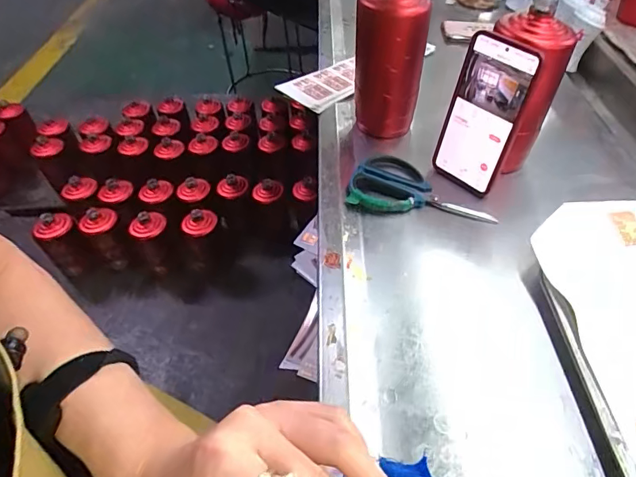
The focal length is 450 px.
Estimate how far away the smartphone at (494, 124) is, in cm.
49.9
